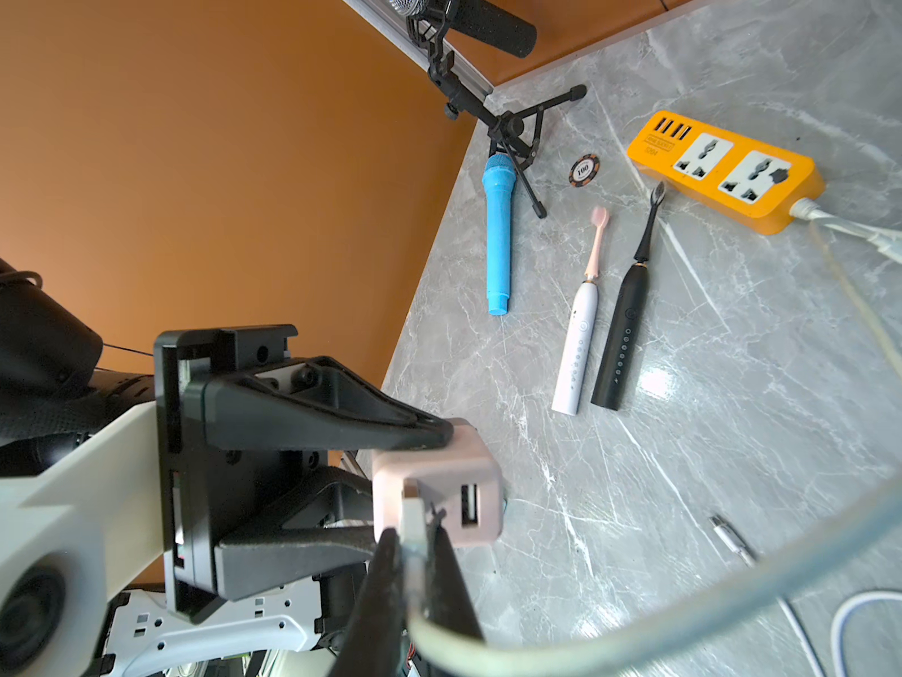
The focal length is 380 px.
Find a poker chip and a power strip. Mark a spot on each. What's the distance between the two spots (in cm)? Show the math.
Poker chip: pixel (585, 168), depth ≈ 47.7 cm
Power strip: pixel (747, 177), depth ≈ 30.8 cm
Gap in the image plane ≈ 9.3 cm
Depth gap = 47.7 − 30.8 = 16.9 cm
Straight-line distance = √(gap in the image plane² + depth gap²) = √(9.3² + 16.9²) = 19.3 cm
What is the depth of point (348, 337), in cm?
74.4
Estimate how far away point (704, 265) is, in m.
0.343
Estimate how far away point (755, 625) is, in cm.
26.0
